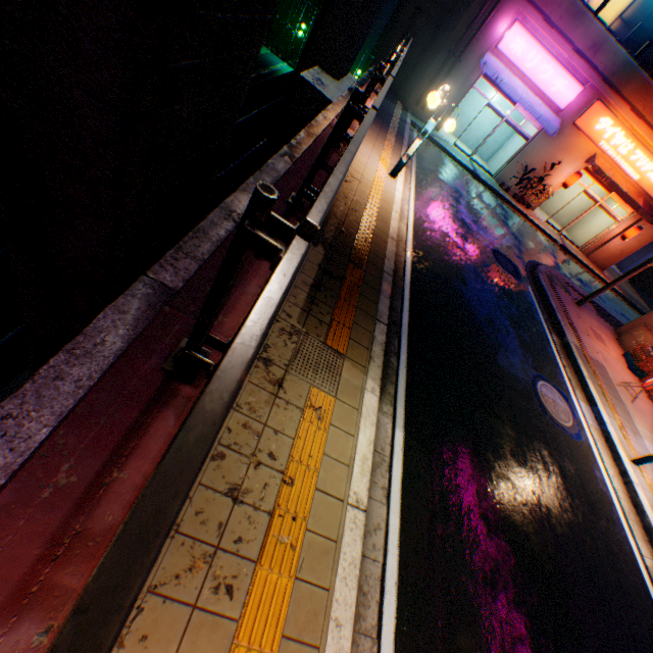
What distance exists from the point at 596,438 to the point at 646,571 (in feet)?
8.33

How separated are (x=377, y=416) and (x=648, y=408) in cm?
1071

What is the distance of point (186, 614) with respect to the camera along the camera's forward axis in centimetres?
215

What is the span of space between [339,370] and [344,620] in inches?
92.0

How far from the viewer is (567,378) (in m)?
8.46

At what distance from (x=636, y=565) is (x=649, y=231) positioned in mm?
21212

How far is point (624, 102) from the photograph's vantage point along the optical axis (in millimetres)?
15398

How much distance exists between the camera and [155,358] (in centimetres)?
197

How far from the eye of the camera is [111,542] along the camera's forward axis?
4.27ft

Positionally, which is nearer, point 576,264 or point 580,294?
point 580,294

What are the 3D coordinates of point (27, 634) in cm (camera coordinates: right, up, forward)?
(-107, -110, 117)

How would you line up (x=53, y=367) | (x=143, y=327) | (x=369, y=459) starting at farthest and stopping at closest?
(x=369, y=459), (x=143, y=327), (x=53, y=367)

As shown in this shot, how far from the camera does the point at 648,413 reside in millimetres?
9570

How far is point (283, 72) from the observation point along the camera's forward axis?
98.1ft

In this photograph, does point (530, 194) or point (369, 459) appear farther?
point (530, 194)

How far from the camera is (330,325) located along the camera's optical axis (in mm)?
4488

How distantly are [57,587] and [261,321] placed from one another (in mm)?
1396

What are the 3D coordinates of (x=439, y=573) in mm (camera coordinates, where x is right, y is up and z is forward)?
(1205, -2645, 3490)

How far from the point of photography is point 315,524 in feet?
9.53

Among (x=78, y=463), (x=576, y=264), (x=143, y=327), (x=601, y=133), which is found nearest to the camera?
(x=78, y=463)

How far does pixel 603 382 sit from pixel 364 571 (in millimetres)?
9506

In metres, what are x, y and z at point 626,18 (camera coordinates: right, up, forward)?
(12.96, 13.26, 14.08)
